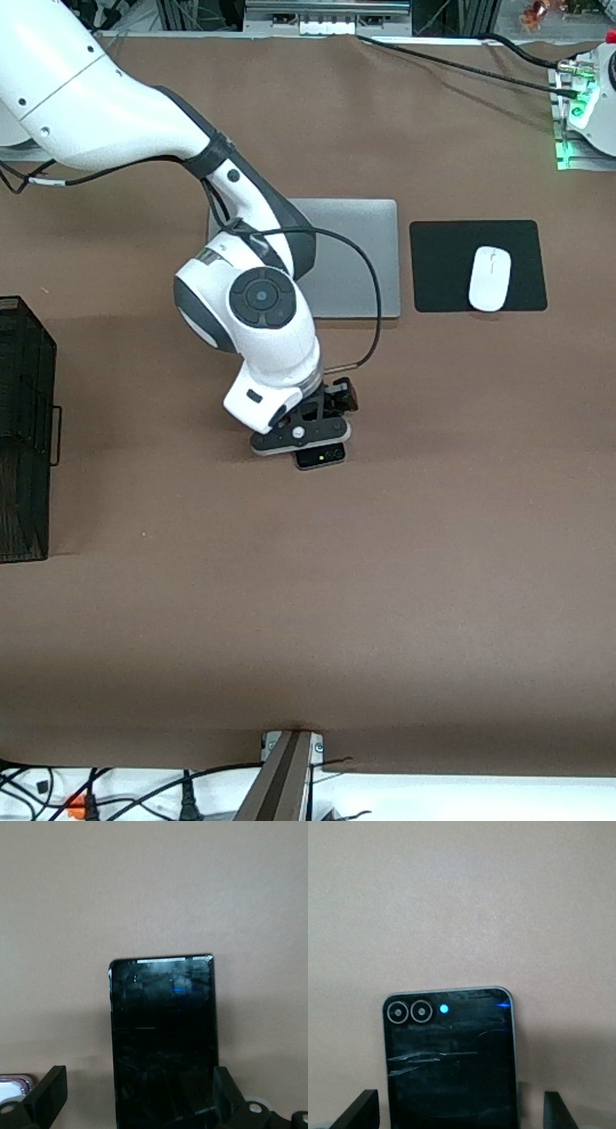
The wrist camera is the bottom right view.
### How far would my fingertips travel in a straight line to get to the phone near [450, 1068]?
0.023 meters.

